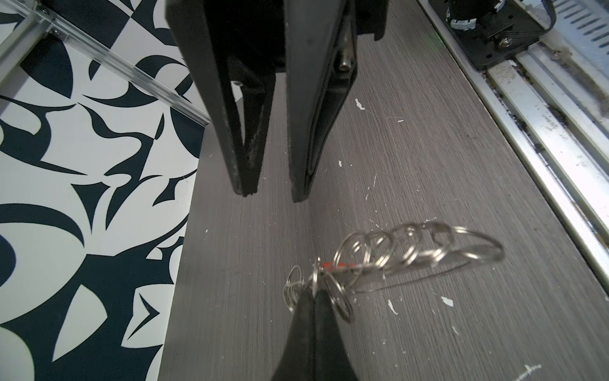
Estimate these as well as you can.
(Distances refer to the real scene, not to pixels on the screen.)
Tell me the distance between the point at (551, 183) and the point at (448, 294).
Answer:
14.9 cm
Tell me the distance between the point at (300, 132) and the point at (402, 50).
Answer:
39.5 cm
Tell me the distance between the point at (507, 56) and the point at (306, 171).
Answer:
34.2 cm
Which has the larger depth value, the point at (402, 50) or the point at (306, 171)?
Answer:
the point at (402, 50)
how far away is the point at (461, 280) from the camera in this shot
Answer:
23.0 cm
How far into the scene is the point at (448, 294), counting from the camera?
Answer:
23.1 cm
